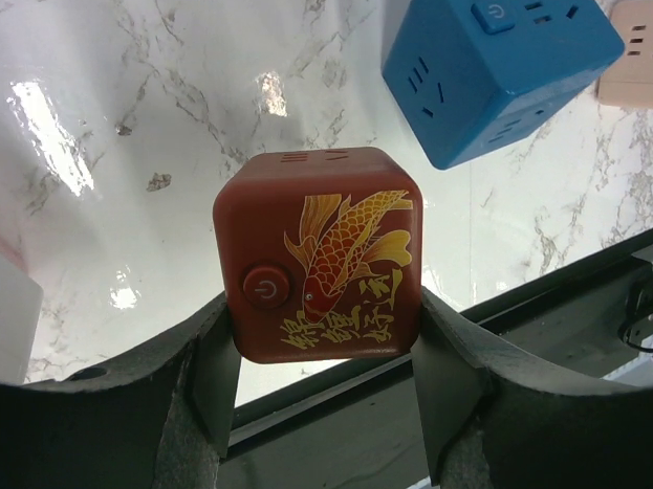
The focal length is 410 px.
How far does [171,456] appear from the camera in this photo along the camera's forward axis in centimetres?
8.1

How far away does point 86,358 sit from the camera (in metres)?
0.194

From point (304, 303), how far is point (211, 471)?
0.050 m

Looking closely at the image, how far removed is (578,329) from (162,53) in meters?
0.371

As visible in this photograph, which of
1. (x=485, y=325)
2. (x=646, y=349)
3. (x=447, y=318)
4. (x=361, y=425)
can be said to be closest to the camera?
(x=447, y=318)

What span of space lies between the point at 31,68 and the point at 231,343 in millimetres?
122

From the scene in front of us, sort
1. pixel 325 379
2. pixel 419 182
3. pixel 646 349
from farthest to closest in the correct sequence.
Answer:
pixel 646 349, pixel 325 379, pixel 419 182

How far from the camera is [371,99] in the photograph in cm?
20.2

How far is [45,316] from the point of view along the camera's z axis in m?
0.180

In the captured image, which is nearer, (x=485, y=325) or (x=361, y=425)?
(x=361, y=425)

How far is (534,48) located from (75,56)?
16.4cm

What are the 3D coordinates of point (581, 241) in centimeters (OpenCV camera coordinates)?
(19.6, -0.2, 31.1)

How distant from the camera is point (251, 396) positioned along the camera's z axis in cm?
24.1

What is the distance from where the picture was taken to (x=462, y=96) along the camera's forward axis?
0.155 metres

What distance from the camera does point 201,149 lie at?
180mm

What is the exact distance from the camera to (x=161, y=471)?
0.077 m

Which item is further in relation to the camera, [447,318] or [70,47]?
[70,47]

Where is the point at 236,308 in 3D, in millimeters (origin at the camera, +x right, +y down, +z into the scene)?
(-25, 18, 115)

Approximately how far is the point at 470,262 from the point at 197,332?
8.37 inches

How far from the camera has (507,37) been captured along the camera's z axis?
0.140 metres

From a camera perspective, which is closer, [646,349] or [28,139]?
[28,139]

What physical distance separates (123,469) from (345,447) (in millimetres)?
248

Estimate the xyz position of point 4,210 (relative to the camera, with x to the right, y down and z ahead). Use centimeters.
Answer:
(-12.5, -1.3, 16.0)
